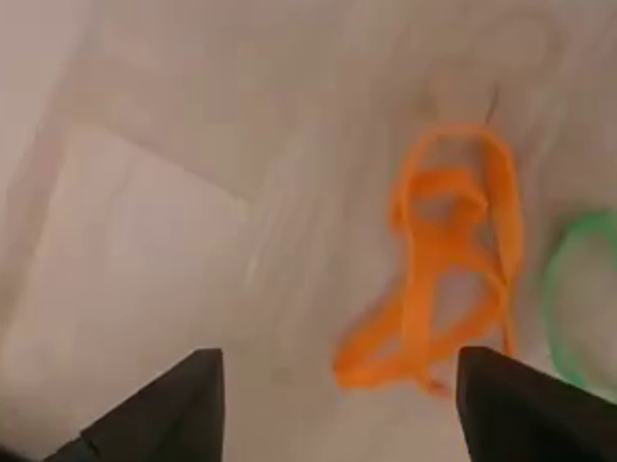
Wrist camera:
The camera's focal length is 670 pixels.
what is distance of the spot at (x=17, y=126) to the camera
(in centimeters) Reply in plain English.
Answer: From the lens, the spot at (x=17, y=126) is about 16.0 centimeters away.
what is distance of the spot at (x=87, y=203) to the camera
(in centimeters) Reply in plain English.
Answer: From the lens, the spot at (x=87, y=203) is about 16.6 centimeters away.
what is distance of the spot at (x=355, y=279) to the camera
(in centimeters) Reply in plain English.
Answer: From the lens, the spot at (x=355, y=279) is about 16.6 centimeters away.
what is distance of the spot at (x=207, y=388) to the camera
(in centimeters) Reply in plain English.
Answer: From the lens, the spot at (x=207, y=388) is about 9.0 centimeters away.
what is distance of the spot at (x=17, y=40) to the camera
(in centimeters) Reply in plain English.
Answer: From the lens, the spot at (x=17, y=40) is about 15.1 centimeters away.
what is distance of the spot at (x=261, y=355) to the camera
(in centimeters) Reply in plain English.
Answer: From the lens, the spot at (x=261, y=355) is about 17.9 centimeters away.
